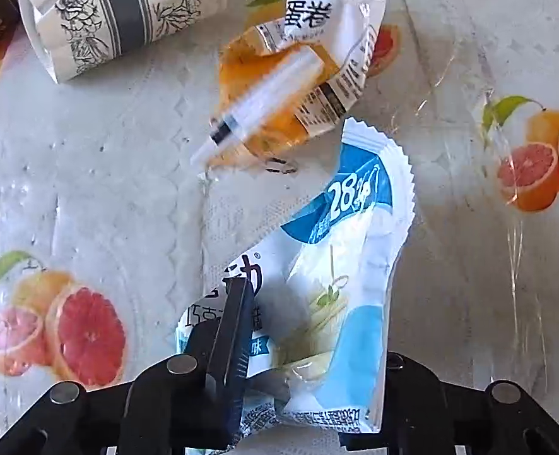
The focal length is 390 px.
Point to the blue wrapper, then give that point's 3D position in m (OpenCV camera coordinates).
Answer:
(340, 258), at (0.014, 0.007, 0.091)

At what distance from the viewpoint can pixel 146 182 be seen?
0.473ft

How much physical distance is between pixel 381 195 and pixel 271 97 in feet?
0.19

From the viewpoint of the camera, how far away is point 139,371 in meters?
0.13

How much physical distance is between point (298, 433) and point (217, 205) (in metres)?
0.09

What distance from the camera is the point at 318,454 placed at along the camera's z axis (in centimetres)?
11.9

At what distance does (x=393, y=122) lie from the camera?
0.479 feet

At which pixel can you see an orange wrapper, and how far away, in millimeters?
(296, 86), 125 millimeters

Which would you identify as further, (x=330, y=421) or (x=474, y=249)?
(x=474, y=249)

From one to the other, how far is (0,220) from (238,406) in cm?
14.0

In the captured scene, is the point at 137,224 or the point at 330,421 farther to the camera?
the point at 137,224

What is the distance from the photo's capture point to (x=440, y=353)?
12.5 cm

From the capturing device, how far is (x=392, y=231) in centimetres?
8.1

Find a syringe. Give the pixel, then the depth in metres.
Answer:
(264, 102), 0.124 metres

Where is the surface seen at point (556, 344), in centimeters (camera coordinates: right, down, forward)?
(11.1, 5.1, 12.2)

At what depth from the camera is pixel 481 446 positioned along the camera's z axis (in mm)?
60

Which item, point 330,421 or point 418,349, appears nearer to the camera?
point 330,421

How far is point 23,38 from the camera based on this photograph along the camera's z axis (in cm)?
16.7

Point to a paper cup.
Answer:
(119,2)

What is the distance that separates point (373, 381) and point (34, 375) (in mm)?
135

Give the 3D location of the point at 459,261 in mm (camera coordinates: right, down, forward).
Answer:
(66, 14, 133)
